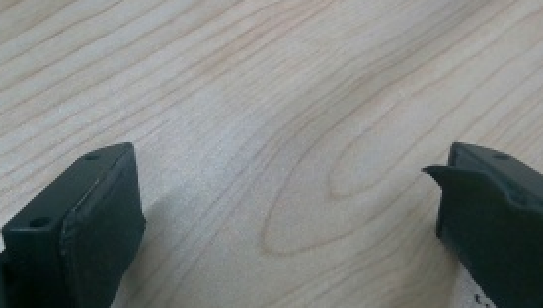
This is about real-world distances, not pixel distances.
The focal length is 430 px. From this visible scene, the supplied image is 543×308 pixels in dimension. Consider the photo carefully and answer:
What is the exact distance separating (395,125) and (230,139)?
0.146 ft

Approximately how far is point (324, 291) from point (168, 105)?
0.06 metres

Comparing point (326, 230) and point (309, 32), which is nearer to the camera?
point (326, 230)

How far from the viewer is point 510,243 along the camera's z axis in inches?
2.87

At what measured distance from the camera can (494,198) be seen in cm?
7.6

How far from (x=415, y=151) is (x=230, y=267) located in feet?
0.19

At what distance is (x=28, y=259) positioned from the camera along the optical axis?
0.207 ft

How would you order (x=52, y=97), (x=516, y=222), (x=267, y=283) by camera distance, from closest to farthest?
1. (x=516, y=222)
2. (x=267, y=283)
3. (x=52, y=97)

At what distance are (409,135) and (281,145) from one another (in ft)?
0.11

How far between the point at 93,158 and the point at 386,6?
10.0 centimetres

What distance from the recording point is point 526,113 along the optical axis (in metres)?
0.12

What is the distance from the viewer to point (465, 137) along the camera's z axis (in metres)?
0.12

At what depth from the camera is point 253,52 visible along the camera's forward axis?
12.7 centimetres

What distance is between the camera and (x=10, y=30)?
127 millimetres

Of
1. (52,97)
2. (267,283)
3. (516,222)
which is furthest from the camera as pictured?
(52,97)

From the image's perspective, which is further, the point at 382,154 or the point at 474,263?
the point at 382,154

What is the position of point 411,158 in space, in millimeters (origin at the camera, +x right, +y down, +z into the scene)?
(36, 1, 112)

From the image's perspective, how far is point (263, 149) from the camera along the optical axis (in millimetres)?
111

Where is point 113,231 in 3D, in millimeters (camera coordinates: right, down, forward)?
(-30, 15, 80)

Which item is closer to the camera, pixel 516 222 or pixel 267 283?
pixel 516 222

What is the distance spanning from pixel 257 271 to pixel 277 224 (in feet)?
0.04

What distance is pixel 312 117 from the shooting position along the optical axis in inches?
4.59

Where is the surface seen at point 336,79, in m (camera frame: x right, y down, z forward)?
(0.018, -0.021, 0.123)
